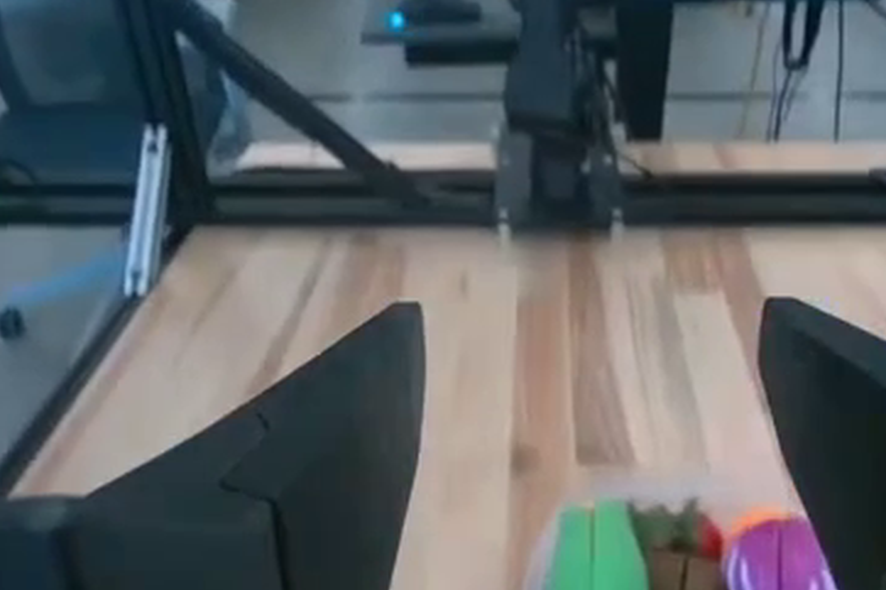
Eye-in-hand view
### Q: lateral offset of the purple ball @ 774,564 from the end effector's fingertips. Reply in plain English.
Taken left-right from the claw, the purple ball @ 774,564 is located 10.6 centimetres to the right.

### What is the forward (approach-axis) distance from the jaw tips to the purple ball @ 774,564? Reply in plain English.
Projected onto the approach axis, the distance from the fingertips to the purple ball @ 774,564 comes to 18.4 centimetres.

